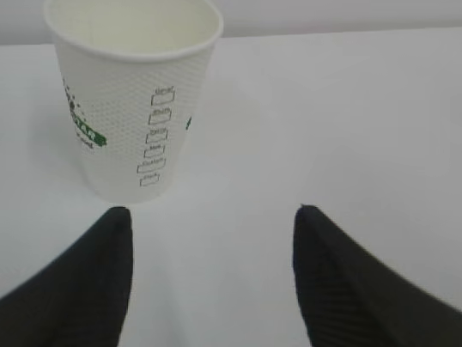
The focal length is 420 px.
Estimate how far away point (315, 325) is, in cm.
9.7
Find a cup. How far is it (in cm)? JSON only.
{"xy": [132, 85], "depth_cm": 18.7}
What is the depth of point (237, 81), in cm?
38.3
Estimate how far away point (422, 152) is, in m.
0.34
